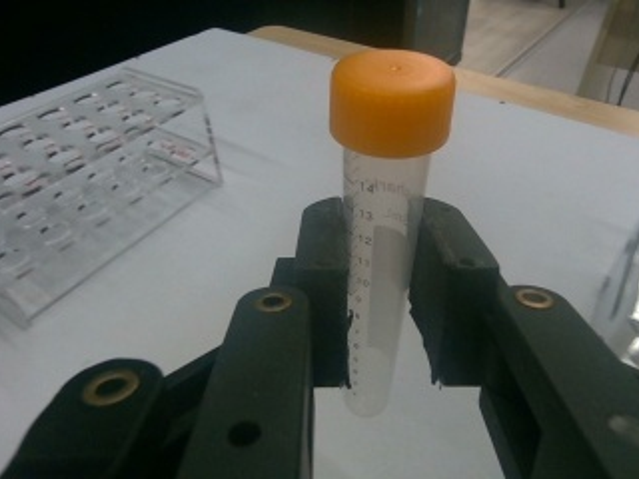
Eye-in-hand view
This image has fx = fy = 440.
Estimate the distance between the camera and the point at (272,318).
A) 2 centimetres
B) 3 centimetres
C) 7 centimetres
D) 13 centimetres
C
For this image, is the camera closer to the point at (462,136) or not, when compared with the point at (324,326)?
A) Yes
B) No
B
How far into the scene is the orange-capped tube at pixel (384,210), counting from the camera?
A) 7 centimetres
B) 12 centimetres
A
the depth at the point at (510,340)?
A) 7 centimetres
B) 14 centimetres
A
